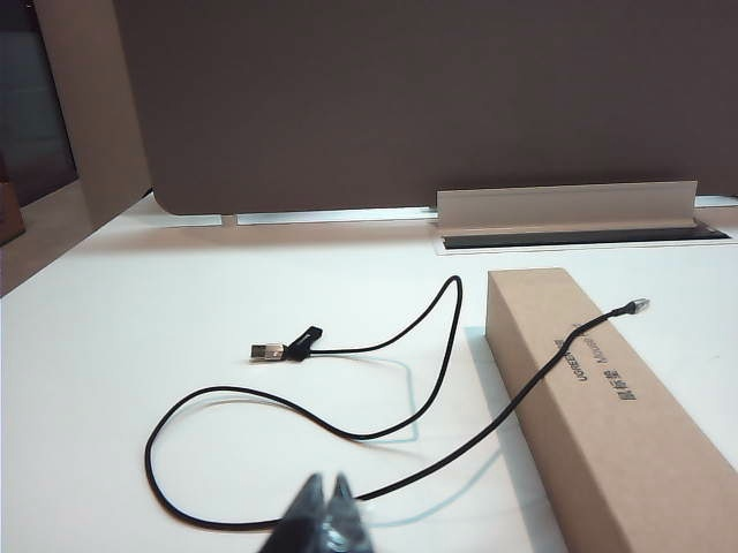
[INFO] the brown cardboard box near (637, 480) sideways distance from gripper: 12 centimetres right
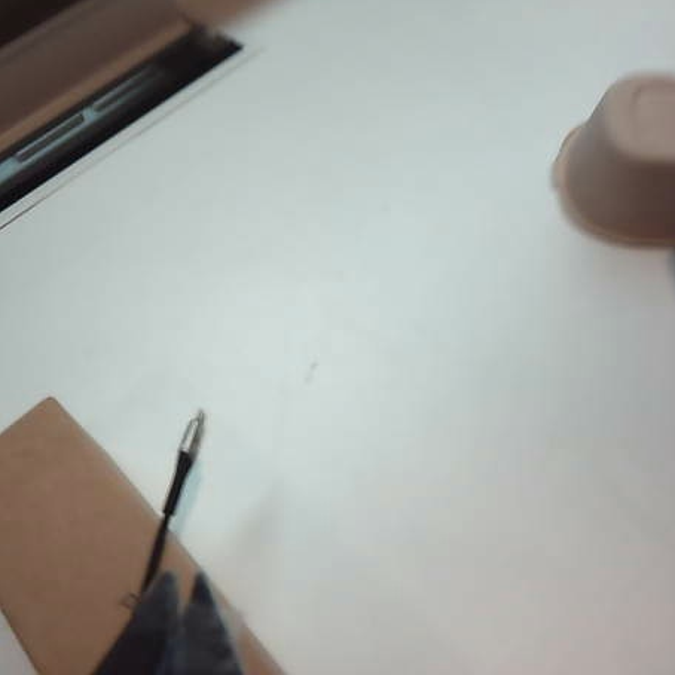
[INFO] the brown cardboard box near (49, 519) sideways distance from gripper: 8 centimetres left
